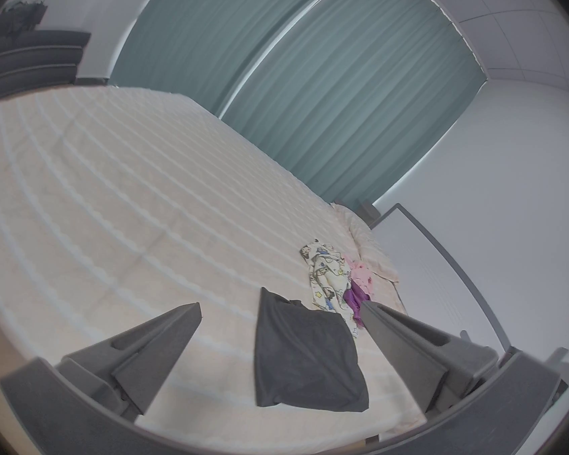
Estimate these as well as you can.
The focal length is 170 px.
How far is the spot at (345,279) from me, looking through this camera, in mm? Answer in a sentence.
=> The spot at (345,279) has a depth from the camera of 535 millimeters.
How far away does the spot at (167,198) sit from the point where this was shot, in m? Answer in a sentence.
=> In this image, the depth of the spot at (167,198) is roughly 0.363 meters.
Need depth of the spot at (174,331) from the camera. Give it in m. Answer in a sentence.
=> The range from the camera to the spot at (174,331) is 0.062 meters.
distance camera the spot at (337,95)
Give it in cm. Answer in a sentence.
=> From the lens, the spot at (337,95) is about 123.0 centimeters away.
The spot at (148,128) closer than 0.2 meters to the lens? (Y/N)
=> N
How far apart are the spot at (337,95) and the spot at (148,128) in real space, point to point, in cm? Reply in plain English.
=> Straight-line distance, the spot at (337,95) to the spot at (148,128): 144.7 centimeters.
